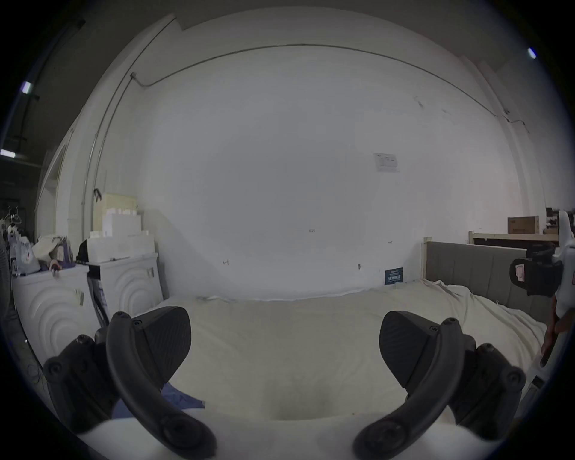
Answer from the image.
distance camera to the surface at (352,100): 1.167 metres
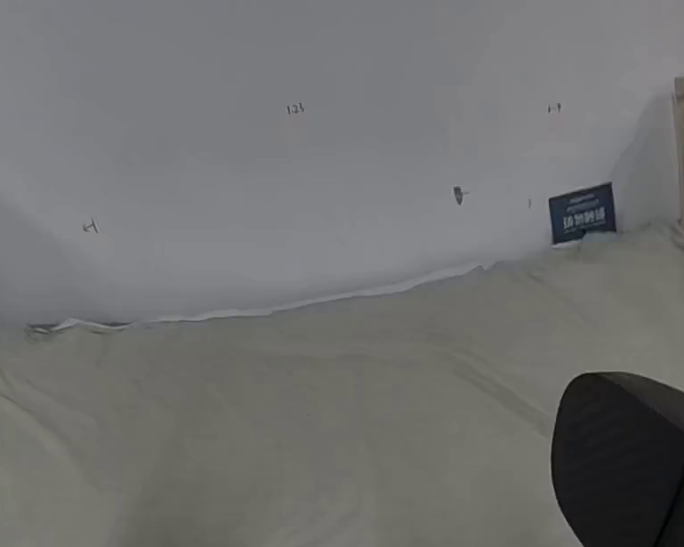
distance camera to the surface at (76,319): 1.397 metres
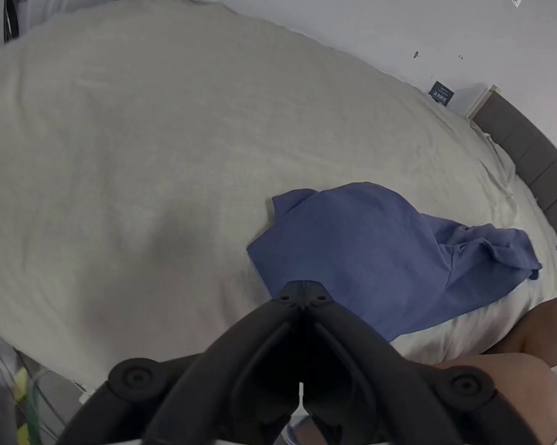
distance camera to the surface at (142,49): 0.317 metres
